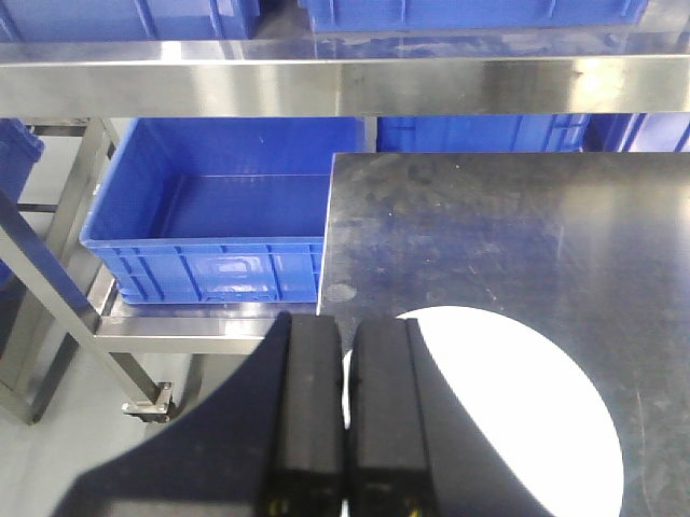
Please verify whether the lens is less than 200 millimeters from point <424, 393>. yes
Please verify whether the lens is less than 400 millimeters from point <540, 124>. no
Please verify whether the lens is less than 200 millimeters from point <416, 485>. yes
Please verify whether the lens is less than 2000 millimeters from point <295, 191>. yes
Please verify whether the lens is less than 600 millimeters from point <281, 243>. no
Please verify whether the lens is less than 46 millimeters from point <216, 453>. no
